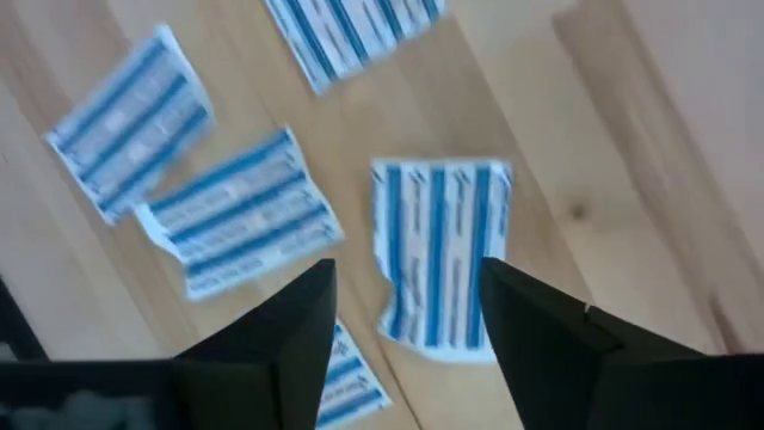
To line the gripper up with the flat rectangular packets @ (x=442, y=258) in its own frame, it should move 1.6 cm right and 2.1 cm down.
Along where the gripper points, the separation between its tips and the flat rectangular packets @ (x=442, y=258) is 5.5 cm.
